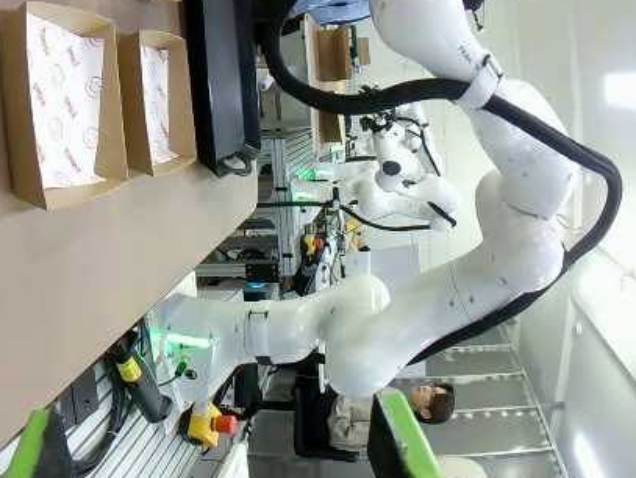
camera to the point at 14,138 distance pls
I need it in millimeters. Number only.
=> 346
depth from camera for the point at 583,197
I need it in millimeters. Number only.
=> 3854
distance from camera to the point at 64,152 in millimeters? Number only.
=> 422
